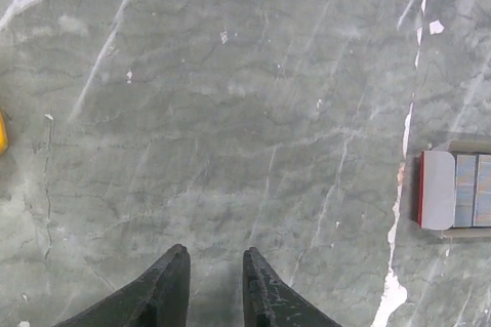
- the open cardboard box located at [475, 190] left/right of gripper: right
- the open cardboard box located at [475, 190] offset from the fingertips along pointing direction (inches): 2.3
